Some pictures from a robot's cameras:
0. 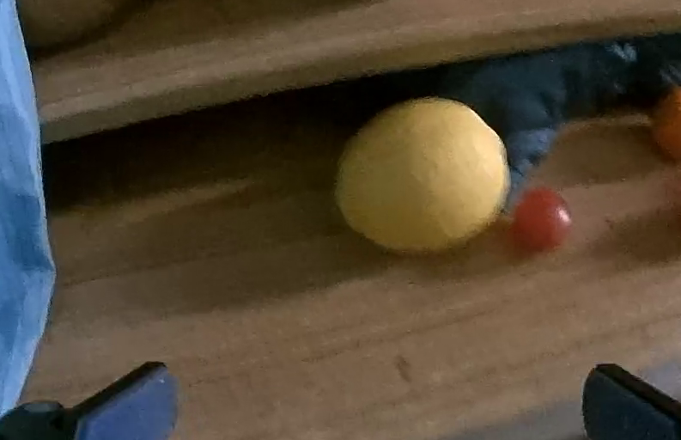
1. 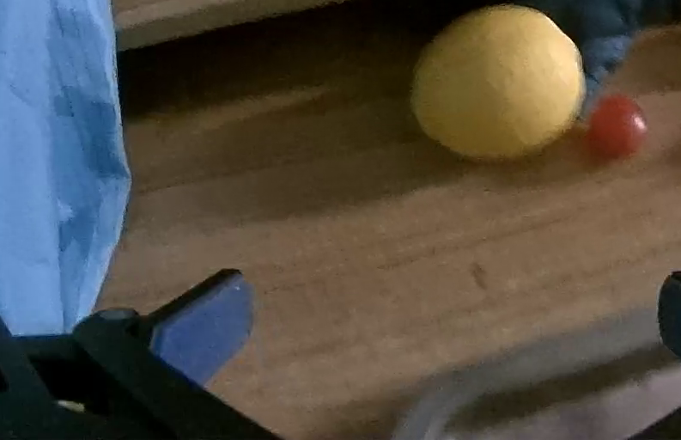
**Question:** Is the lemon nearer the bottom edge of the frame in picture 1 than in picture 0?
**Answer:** No.

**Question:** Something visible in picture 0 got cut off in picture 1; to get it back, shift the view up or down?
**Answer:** Up.

